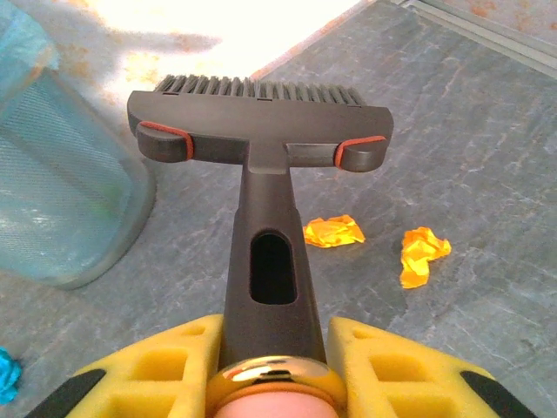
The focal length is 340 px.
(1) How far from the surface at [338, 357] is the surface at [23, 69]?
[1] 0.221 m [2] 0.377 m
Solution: [2]
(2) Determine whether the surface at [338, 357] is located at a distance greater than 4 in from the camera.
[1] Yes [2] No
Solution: [2]
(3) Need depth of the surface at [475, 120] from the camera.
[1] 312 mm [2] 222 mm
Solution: [1]
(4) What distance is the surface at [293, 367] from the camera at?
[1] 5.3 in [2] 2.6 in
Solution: [2]
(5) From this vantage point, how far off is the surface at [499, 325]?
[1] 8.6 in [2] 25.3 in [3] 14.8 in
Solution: [1]
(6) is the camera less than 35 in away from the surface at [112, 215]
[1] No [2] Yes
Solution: [2]
